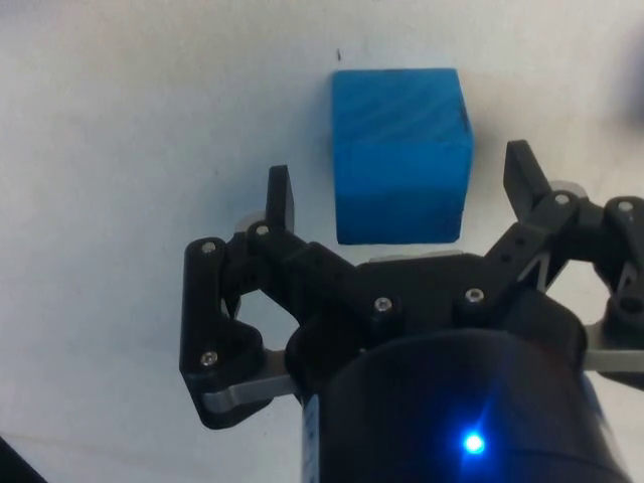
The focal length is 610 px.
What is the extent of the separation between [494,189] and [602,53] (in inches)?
2.91

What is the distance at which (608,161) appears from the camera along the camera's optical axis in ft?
0.90

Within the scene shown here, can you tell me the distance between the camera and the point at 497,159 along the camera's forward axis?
275 mm

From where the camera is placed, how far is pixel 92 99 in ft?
0.85

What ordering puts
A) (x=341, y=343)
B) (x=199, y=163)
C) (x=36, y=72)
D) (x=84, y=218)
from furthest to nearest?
(x=84, y=218) → (x=199, y=163) → (x=36, y=72) → (x=341, y=343)

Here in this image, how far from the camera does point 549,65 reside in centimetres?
24.2

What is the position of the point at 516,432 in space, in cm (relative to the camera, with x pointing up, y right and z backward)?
(-3.0, 3.2, -10.2)

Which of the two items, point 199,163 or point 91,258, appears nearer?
point 199,163

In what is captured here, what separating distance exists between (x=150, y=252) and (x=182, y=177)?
0.188 feet

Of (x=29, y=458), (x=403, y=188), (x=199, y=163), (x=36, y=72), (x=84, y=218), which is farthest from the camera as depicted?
(x=29, y=458)

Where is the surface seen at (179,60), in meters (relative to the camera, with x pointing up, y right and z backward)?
(0.076, -0.057, -0.244)

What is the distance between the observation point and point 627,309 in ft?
0.47

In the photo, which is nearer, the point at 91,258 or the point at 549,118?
the point at 549,118

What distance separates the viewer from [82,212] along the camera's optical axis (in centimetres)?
30.5

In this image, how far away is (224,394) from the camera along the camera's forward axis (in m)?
0.15

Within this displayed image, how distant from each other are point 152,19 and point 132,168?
0.247 feet

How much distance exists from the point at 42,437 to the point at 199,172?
30.9 cm

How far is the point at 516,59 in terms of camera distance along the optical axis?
0.24m

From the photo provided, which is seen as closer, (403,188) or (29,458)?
(403,188)

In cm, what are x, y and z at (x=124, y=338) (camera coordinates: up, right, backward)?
(-5.4, -12.4, -38.2)

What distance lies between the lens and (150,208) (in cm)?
30.2

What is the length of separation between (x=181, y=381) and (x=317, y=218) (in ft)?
0.59

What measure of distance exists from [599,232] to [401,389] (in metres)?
0.10
